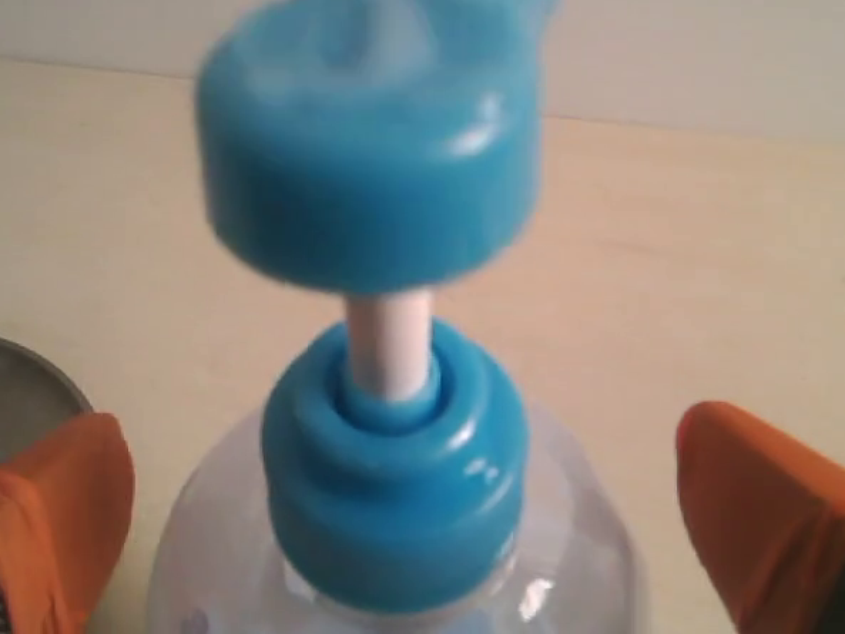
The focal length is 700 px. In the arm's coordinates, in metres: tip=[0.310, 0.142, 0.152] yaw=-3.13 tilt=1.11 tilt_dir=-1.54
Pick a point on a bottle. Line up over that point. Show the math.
Bottle: pixel (394, 495)
Going straight down, the gripper lands at: (406, 462)
Gap right in the image ≈ -0.002 m
Gap up in the image ≈ -0.019 m
Image right, in the arm's axes = (cos(yaw), sin(yaw)) = (cos(-3.13), sin(-3.13)) = (-1.000, -0.012)
Image up, in the arm's axes = (-sin(yaw), cos(yaw)) = (0.012, -1.000)
Move = gap right × image right + gap up × image up = -0.002 × (-1.000, -0.012) + (-0.019) × (0.012, -1.000) = (0.002, 0.019) m
New position = tip + move = (0.310, 0.142) + (0.002, 0.019) = (0.312, 0.161) m
Length of the move = √(0.002² + 0.019²) = 0.019 m
Lined up already (within 0.02 m)? 0.019 < 0.02, so yes
